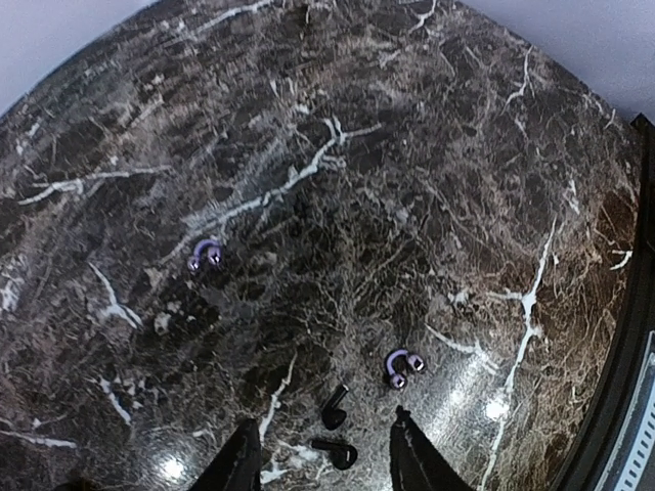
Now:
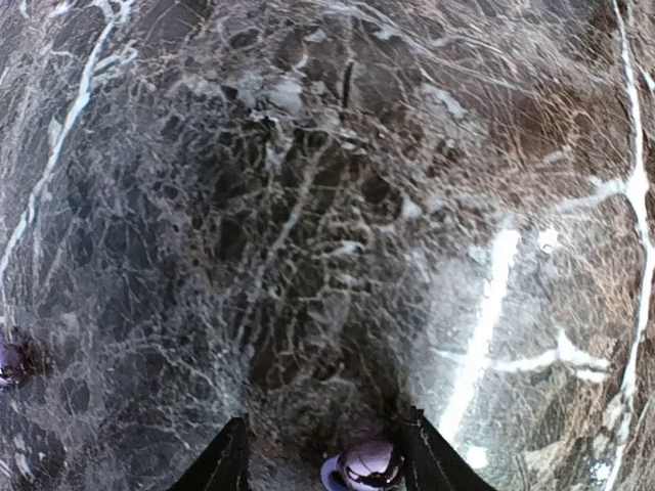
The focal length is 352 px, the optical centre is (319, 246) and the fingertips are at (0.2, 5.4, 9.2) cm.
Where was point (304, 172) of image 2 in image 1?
[400, 245]
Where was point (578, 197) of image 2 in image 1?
[497, 293]
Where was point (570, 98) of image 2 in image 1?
[507, 256]
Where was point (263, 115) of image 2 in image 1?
[392, 218]
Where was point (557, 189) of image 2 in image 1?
[488, 287]
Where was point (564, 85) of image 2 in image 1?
[507, 250]
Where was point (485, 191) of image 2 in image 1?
[459, 276]
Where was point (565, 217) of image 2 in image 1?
[489, 298]
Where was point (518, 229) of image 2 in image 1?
[468, 294]
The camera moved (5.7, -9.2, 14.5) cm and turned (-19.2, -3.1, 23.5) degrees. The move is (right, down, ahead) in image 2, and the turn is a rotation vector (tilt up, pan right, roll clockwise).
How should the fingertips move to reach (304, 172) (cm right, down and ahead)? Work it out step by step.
Same point in image 1: (400, 245)
Lens distortion: small
With the camera's turn undone = (400, 245) rotated by (19.2, 3.1, -23.5) degrees = (394, 84)
Disparity in x = 394 - 304 = 90 px
Pixels from centre = 394 - 319 = 75 px
Depth = (focal length * move right - pixels from centre * move ahead) / disparity = (352 * 5.7 - 75 * 14.5) / 90 = (2006.4 - 1087.5) / 90 = 918.9 / 90 = 10.2 cm
Right of the camera = (x - centre x) * depth / focal length = (304 - 319) * 10.2 / 352 = -0.4 cm
Down from the camera = (y - centre y) * depth / focal length = (172 - 246) * 10.2 / 352 = -2.1 cm
From the fingertips = (right, down, depth) - fingertips = (-0.4, -2.1, 10.2) - (0.2, 5.4, 9.2) = (-0.6, -7.5, 1.0) cm
Between the fingers? no
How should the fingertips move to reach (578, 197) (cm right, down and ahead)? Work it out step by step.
Same point in image 1: (497, 293)
Lens distortion: noticeable, but triangulation still works here
With the camera's turn undone = (497, 293) rotated by (19.2, 3.1, -23.5) degrees = (510, 91)
Disparity in y = 91 - 197 = -106 px
Pixels from centre = 91 - 246 = -155 px
Depth = (focal length * move down - pixels from centre * move ahead) / disparity = (352 * (-9.2) - (-155) * 14.5) / (-106) = (-3238.4 - (-2247.5)) / (-106) = -990.9 / (-106) = 9.3 cm
Right of the camera: about 8.6 cm
Down from the camera: about -1.6 cm
From the fingertips = (right, down, depth) - fingertips = (8.6, -1.6, 9.3) - (0.2, 5.4, 9.2) = (8.4, -7.0, 0.1) cm
Between the fingers? no
